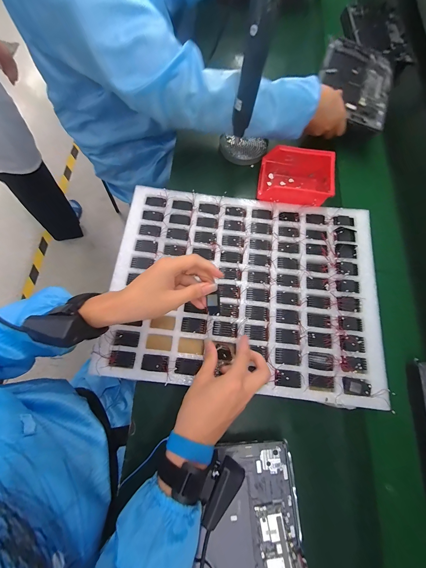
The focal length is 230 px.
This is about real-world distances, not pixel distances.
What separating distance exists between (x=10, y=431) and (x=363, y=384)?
470mm

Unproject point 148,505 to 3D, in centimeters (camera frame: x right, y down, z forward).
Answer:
(-7.0, 24.2, 25.4)

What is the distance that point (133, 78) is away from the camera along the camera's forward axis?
38.0 centimetres

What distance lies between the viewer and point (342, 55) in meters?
0.56

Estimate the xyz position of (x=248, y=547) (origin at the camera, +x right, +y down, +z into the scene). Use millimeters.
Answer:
(47, 348, 306)

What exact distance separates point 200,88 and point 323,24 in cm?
76.2

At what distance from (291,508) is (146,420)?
23.9 cm

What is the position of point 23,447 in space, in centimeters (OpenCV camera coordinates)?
(-20.5, 17.7, 25.0)

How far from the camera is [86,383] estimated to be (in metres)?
0.48

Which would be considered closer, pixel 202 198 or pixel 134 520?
pixel 134 520

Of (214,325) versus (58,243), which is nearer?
(214,325)

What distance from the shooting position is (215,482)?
282 millimetres

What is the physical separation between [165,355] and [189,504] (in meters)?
0.19

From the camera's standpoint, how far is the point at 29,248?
4.014 ft

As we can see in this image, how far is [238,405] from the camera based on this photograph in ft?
0.99

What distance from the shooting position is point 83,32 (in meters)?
0.35

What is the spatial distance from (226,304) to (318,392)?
203mm

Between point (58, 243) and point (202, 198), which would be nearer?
point (202, 198)

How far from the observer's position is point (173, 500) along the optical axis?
0.26 m

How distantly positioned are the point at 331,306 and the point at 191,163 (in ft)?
1.53

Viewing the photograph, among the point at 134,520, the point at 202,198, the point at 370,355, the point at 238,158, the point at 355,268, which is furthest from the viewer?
the point at 238,158

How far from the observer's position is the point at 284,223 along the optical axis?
18.30 inches

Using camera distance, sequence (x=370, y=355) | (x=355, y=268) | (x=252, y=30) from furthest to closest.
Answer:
(x=355, y=268) → (x=370, y=355) → (x=252, y=30)
